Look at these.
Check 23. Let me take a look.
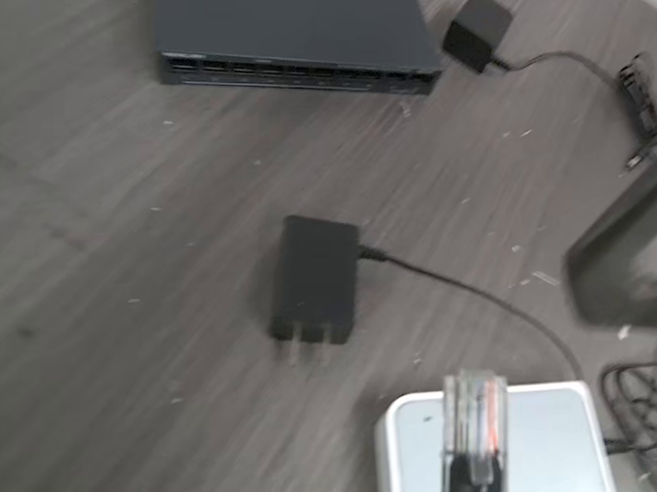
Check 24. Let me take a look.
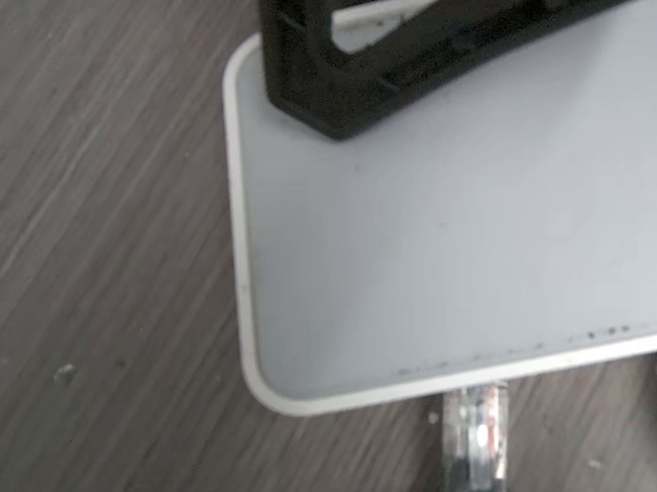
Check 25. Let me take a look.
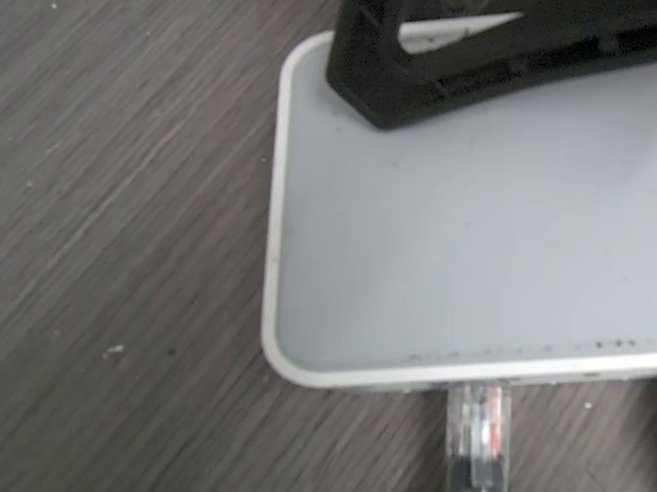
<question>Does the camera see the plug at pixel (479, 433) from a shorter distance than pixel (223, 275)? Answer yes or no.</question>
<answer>yes</answer>
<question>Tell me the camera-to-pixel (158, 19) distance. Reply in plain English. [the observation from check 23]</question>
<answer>296 mm, roughly.</answer>
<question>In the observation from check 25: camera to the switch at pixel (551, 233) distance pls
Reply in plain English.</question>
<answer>87 mm, roughly.</answer>
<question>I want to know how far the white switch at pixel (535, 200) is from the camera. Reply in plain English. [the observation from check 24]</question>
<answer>87 mm or so.</answer>
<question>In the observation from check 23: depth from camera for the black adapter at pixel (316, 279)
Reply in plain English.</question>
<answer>236 mm from the camera.</answer>
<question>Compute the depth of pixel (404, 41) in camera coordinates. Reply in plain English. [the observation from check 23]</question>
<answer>324 mm, roughly.</answer>
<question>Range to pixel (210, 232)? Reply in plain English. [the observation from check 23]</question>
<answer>The depth is 269 mm.</answer>
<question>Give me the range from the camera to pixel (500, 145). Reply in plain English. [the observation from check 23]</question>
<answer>Its depth is about 330 mm.</answer>
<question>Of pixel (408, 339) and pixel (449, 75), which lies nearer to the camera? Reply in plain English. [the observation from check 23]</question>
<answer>Pretty sure it's pixel (408, 339).</answer>
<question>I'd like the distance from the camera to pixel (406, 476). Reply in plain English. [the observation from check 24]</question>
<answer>101 mm from the camera.</answer>
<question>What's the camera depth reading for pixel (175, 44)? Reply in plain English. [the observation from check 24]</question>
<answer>Close to 143 mm.</answer>
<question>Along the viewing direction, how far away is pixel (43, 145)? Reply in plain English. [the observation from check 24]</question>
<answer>Estimated at 150 mm.</answer>
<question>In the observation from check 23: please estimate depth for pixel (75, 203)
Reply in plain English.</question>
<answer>About 267 mm.</answer>
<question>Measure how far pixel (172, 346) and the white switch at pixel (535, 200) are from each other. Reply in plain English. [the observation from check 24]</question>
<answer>Estimated: 85 mm.</answer>
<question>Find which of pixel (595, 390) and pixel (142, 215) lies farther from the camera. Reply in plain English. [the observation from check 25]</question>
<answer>My answer is pixel (142, 215).</answer>
